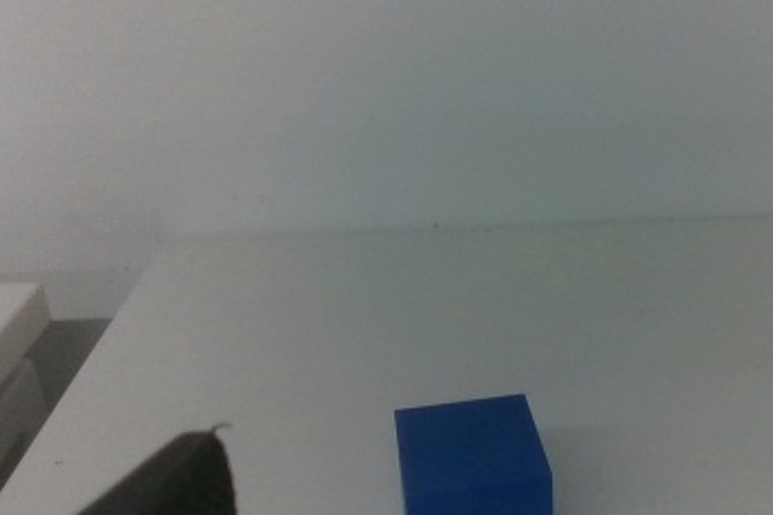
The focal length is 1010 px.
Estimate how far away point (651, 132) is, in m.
0.613
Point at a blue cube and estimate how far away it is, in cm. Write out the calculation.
Pixel: (477, 500)
Edges: (406, 508), (550, 493)
Size in the image = √((550 − 406)² + (508 − 493)²) = 145 px
Real size ≈ 4.7 cm
Distance from the camera = focal length × real size / size in the image = 1010 × 4.7 / 145 = 32.7 cm
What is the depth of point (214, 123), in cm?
60.3
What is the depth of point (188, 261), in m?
0.609
